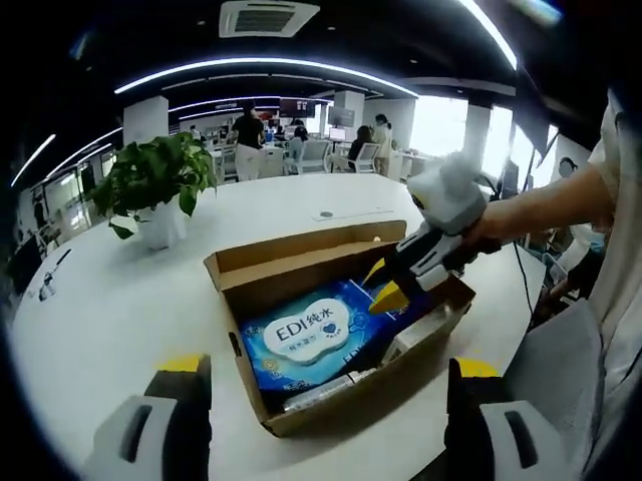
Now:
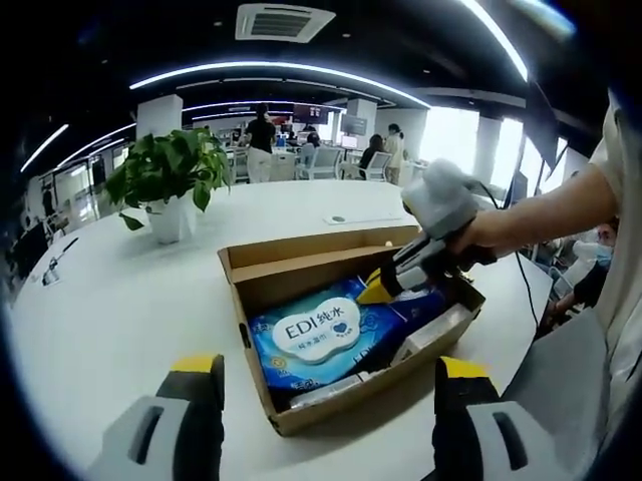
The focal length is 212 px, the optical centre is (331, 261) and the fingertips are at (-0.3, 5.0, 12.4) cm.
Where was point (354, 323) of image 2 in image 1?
[343, 323]
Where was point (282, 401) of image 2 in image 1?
[275, 404]
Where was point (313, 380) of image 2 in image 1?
[305, 381]
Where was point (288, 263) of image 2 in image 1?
[277, 264]
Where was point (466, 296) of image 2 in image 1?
[456, 290]
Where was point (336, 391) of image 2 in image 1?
[327, 392]
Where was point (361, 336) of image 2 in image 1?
[350, 336]
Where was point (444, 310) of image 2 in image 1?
[433, 306]
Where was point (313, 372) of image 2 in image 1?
[304, 373]
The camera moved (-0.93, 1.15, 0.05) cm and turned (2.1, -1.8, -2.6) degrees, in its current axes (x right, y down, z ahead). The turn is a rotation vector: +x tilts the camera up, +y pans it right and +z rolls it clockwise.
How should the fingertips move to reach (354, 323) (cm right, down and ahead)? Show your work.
Same point in image 1: (343, 323)
Lens distortion: small
With the camera's turn undone = (343, 323) rotated by (-2.1, 1.8, 2.6) degrees = (347, 332)
Disparity in y = 332 - 323 = 9 px, too small to triangulate
Depth ≈ 24.6 cm
Right of the camera ≈ 2.8 cm
Down from the camera ≈ 7.4 cm
Offset = (right, down, depth) - fingertips = (2.8, 7.4, 24.6) - (-0.3, 5.0, 12.4) = (3.1, 2.4, 12.2) cm
Is that point where the fingertips would close? no
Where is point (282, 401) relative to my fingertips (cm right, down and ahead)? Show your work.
Same point in image 1: (275, 404)
Lens distortion: too large to triangulate
Depth ≈ 16.8 cm
Right of the camera ≈ -4.7 cm
Down from the camera ≈ 13.4 cm
Offset = (right, down, depth) - fingertips = (-4.7, 13.4, 16.8) - (-0.3, 5.0, 12.4) = (-4.4, 8.4, 4.4) cm
Is that point where the fingertips would close? no
